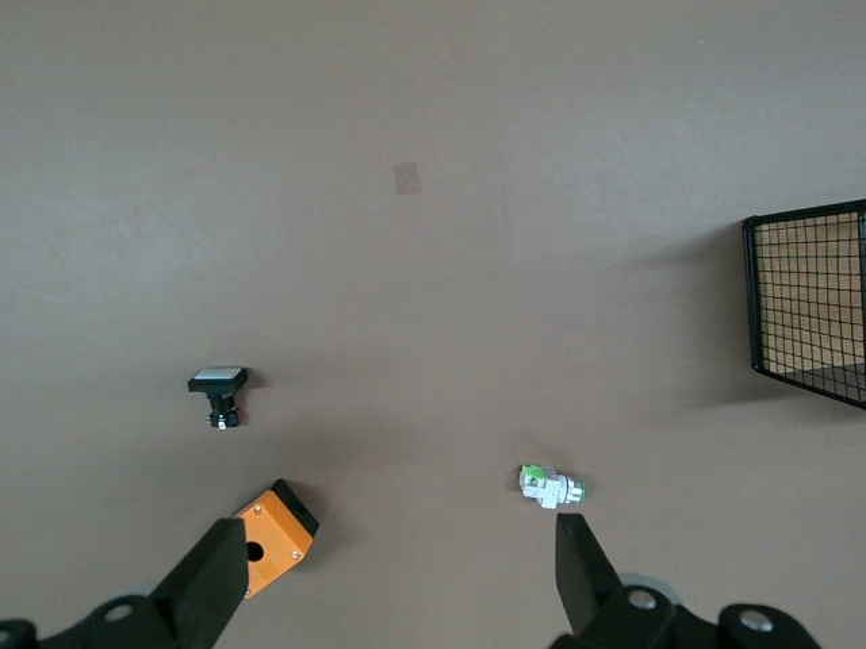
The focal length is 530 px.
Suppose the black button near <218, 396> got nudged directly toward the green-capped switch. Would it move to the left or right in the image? right
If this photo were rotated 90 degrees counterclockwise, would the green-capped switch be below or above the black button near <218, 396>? above
